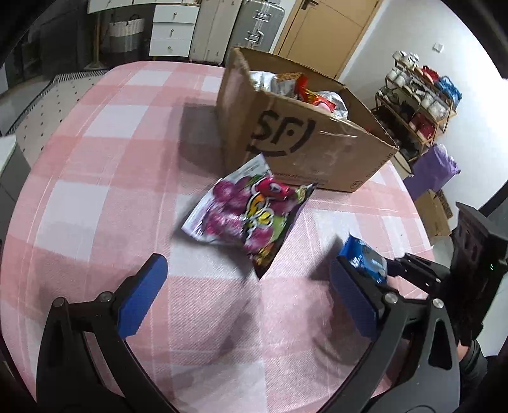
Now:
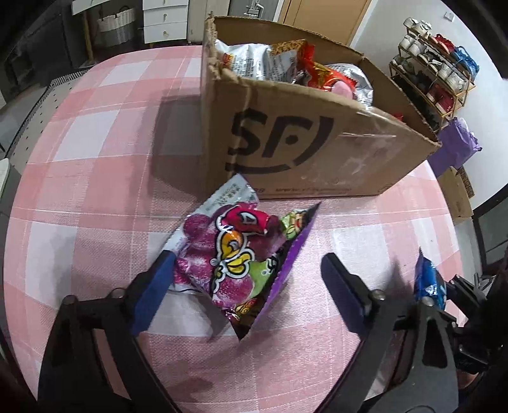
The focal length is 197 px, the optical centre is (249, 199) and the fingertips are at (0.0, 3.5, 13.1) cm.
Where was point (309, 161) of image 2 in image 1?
[299, 150]
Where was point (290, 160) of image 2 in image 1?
[288, 148]
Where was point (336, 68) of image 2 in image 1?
[321, 94]
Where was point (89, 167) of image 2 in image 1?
[122, 144]
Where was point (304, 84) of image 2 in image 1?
[298, 104]
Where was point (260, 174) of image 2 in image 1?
[267, 156]
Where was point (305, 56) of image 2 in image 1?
[300, 84]
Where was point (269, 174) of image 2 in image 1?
[272, 158]
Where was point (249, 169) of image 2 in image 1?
[261, 151]
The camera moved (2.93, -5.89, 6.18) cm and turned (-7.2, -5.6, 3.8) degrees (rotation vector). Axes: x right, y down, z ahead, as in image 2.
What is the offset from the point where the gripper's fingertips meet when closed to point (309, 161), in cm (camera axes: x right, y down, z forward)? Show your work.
Same point in image 1: (299, 150)
Lens distortion: small
Without the rotation = (299, 150) rotated by (7.2, 5.6, -3.8) degrees = (318, 117)
Shift in y = 117 - 161 = -44 px
Pixels from centre = 117 - 199 = -82 px
Depth = (focal length · move down - pixels from centre · move ahead) / shift = (197 · (-5.89) - (-82) · 6.18) / (-44) = (-1160.33 - (-506.76)) / (-44) = -653.57 / (-44) = 14.9 cm
Right of the camera ≈ 4.7 cm
Down from the camera ≈ -3.0 cm
Offset = (right, down, depth) - fingertips = (4.7, -3.0, 14.9) - (0.0, 3.5, 13.1) = (4.7, -6.5, 1.8) cm
If I closed now, would that point be between the fingertips? no
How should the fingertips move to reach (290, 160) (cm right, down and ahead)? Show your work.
Same point in image 1: (288, 148)
Lens distortion: small
Without the rotation = (288, 148) rotated by (7.2, 5.6, -3.8) degrees = (306, 116)
Shift in y = 116 - 160 = -44 px
Pixels from centre = 116 - 199 = -83 px
Depth = (focal length · move down - pixels from centre · move ahead) / shift = (197 · (-5.89) - (-83) · 6.18) / (-44) = (-1160.33 - (-512.94)) / (-44) = -647.39 / (-44) = 14.7 cm
Right of the camera ≈ 3.2 cm
Down from the camera ≈ -3.0 cm
Offset = (right, down, depth) - fingertips = (3.2, -3.0, 14.7) - (0.0, 3.5, 13.1) = (3.2, -6.5, 1.6) cm
If I closed now, would that point be between the fingertips? no
